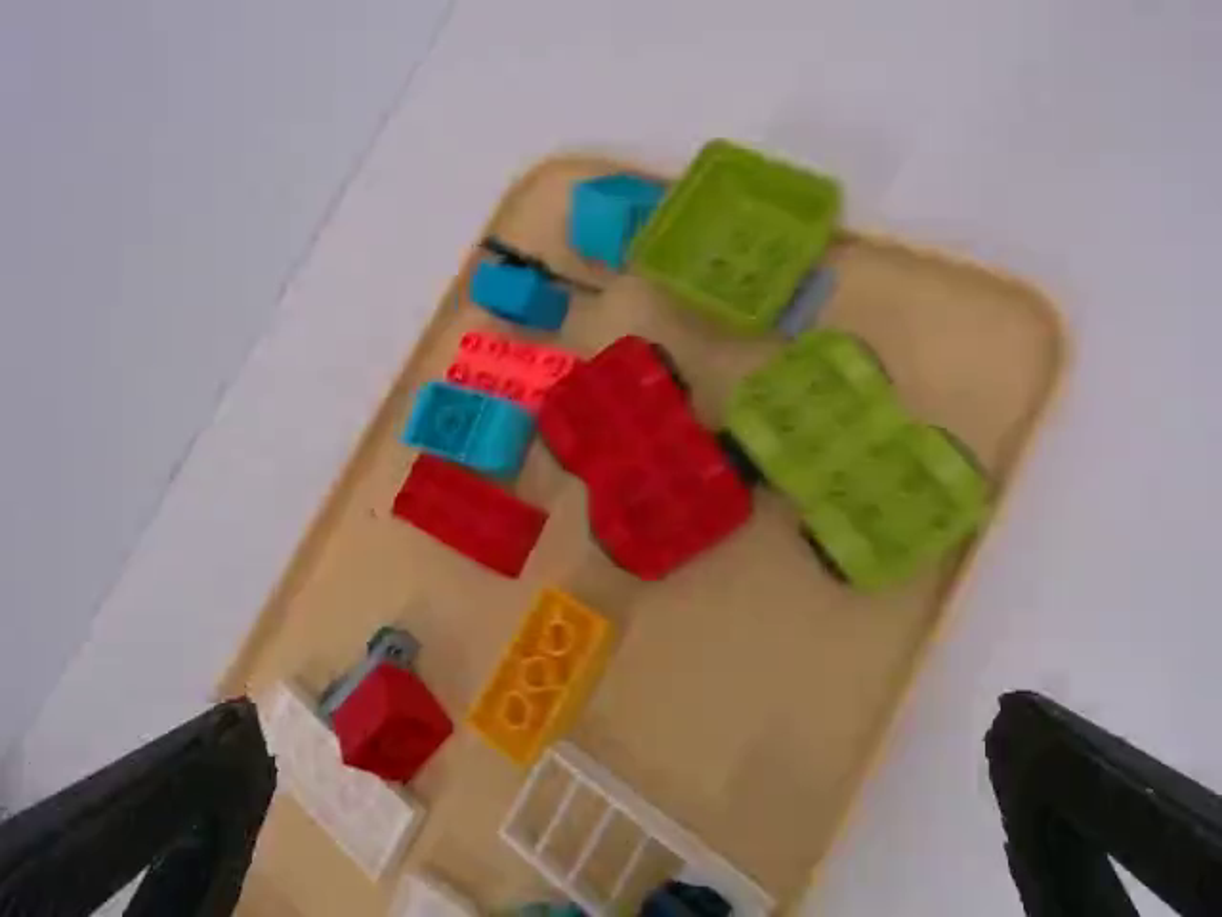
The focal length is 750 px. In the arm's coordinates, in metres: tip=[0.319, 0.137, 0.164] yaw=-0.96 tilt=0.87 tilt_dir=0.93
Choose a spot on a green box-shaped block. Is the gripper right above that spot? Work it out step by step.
Green box-shaped block: at (736, 234)
Going straight down, the gripper lands at: (820, 741)
Gap right in the image ~ -0.011 m
Gap up in the image ~ 0.194 m
Image right, in the arm's axes = (cos(yaw), sin(yaw)) = (cos(-0.96), sin(-0.96)) = (0.574, -0.819)
Image up, in the arm's axes = (-sin(yaw), cos(yaw)) = (0.819, 0.574)
Move = gap right * image right + gap up * image up = -0.011 * (0.574, -0.819) + 0.194 * (0.819, 0.574) = (0.153, 0.120) m
New position = tip + move = (0.319, 0.137) + (0.153, 0.120) = (0.472, 0.257) m
Distance to move = sqrt(0.153**2 + 0.120**2) = 0.194 m
Lined up (within 0.02 m)? 0.194 >= 0.02, so no
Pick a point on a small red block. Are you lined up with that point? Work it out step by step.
Small red block: at (390, 723)
Going straight down, the gripper lands at: (820, 741)
Gap right in the image ~ -0.164 m
Gap up in the image ~ 0.008 m
Image right, in the arm's axes = (cos(yaw), sin(yaw)) = (cos(-0.96), sin(-0.96)) = (0.574, -0.819)
Image up, in the arm's axes = (-sin(yaw), cos(yaw)) = (0.819, 0.574)
Move = gap right * image right + gap up * image up = -0.164 * (0.574, -0.819) + 0.008 * (0.819, 0.574) = (-0.088, 0.139) m
New position = tip + move = (0.319, 0.137) + (-0.088, 0.139) = (0.231, 0.276) m
Distance to move = sqrt((-0.088)**2 + 0.139**2) = 0.165 m
Lined up (within 0.02 m)? 0.165 >= 0.02, so no
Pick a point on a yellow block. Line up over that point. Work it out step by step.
Yellow block: at (543, 675)
Going straight down, the gripper lands at: (820, 741)
Gap right in the image ~ -0.103 m
Gap up in the image ~ 0.026 m
Image right, in the arm's axes = (cos(yaw), sin(yaw)) = (cos(-0.96), sin(-0.96)) = (0.574, -0.819)
Image up, in the arm's axes = (-sin(yaw), cos(yaw)) = (0.819, 0.574)
Move = gap right * image right + gap up * image up = -0.103 * (0.574, -0.819) + 0.026 * (0.819, 0.574) = (-0.038, 0.099) m
New position = tip + move = (0.319, 0.137) + (-0.038, 0.099) = (0.281, 0.236) m
Distance to move = sqrt((-0.038)**2 + 0.099**2) = 0.106 m
Lined up already (within 0.02 m)? 0.106 >= 0.02, so no
